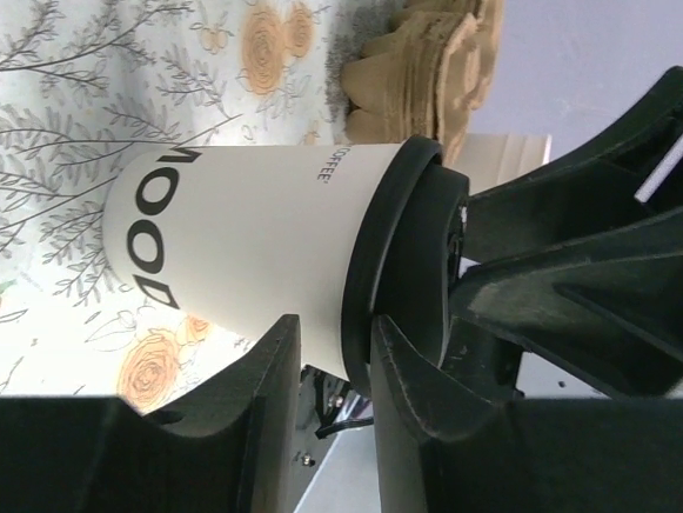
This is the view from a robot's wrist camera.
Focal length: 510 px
What is the depth value of pixel (621, 180)?
Answer: roughly 19.8 cm
Can you tell me which is farther away, pixel (309, 422) or pixel (8, 134)?
Answer: pixel (309, 422)
Find the depth of pixel (437, 119).
Answer: roughly 32.9 cm
Determine whether pixel (355, 304) or pixel (676, 107) is closer to the camera.
Answer: pixel (355, 304)
Not the pixel distance, the real one: how far is pixel (621, 180) from pixel (309, 422)?
Answer: roughly 31.8 cm
At what distance from the camera does pixel (82, 27) appear?
Answer: roughly 16.7 cm
What's the spatial distance between pixel (437, 119) and pixel (8, 134)?
Answer: roughly 24.7 cm
Q: distance between pixel (355, 304) and pixel (676, 107)?
Answer: roughly 14.8 cm
